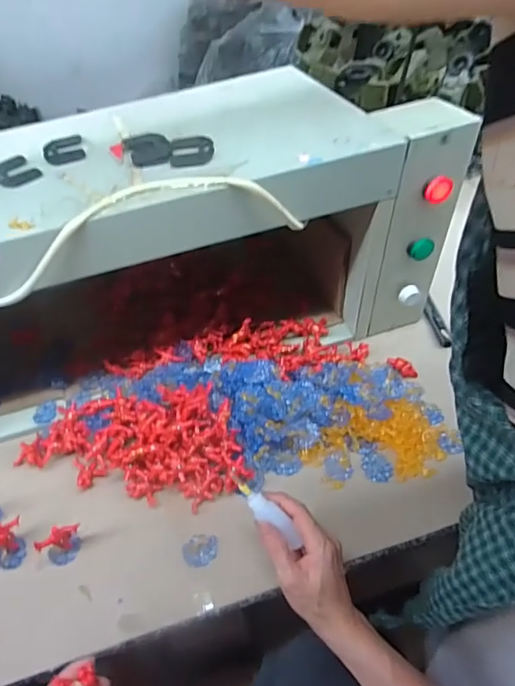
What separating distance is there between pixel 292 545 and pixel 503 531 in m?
0.168

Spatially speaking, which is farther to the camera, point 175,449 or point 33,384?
point 33,384

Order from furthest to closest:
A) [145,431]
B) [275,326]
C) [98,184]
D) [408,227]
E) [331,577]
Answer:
[275,326] > [408,227] > [145,431] > [98,184] > [331,577]

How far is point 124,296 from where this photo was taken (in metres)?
0.745

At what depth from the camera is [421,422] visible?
606mm

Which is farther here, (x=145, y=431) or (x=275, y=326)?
(x=275, y=326)

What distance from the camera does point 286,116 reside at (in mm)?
606

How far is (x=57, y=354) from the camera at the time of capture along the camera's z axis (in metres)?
0.671

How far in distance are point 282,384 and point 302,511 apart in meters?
0.193

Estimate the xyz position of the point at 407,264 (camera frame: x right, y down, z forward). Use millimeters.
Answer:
(184, -97, 657)

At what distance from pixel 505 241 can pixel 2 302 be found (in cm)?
43.9

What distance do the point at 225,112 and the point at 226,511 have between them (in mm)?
483

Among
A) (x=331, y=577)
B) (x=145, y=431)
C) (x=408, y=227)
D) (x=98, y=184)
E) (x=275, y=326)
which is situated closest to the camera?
(x=331, y=577)

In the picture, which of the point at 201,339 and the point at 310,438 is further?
the point at 201,339

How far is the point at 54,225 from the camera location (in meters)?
0.450

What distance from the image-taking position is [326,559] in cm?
43.4

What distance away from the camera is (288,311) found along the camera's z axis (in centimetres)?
73.5

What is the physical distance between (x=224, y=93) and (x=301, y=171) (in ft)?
0.775

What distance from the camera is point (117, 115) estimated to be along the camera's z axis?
0.639m

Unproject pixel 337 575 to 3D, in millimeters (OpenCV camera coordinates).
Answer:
(72, 215, 442)

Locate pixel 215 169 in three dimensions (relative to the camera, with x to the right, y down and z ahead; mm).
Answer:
(-48, -181, 521)

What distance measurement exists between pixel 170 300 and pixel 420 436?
405 mm

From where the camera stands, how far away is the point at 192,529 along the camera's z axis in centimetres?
51.5
